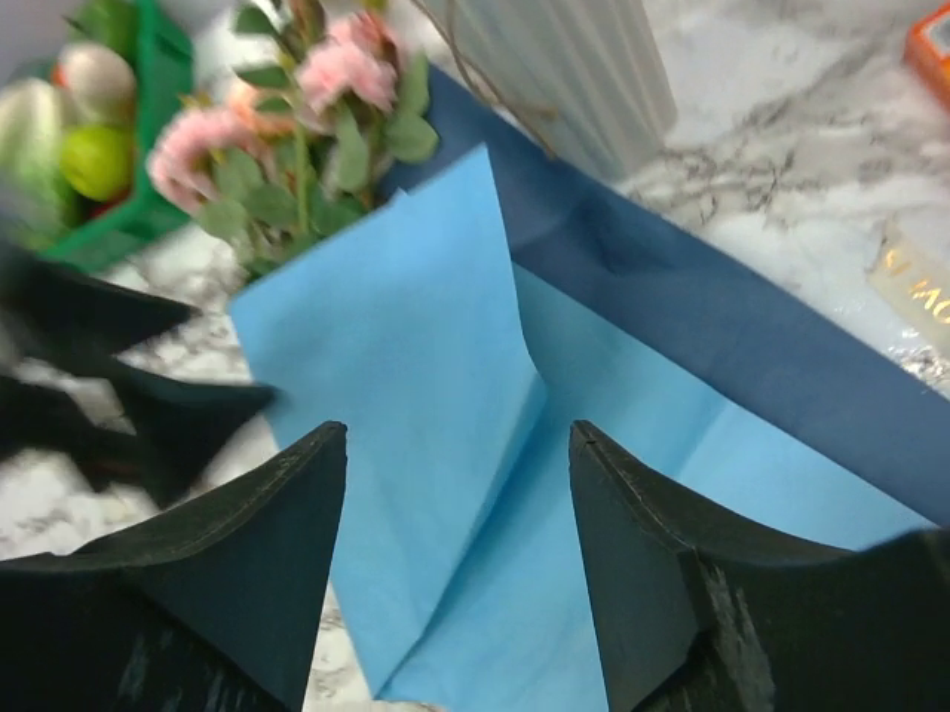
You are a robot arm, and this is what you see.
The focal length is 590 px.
Which side of the vase near (582, 60) is its near side to the gripper, left or right, as the camera sees it?
Answer: left
If the camera were pointing due south, would the orange packet near (922, 33) be east or west of the vase near (582, 60)?
Answer: west
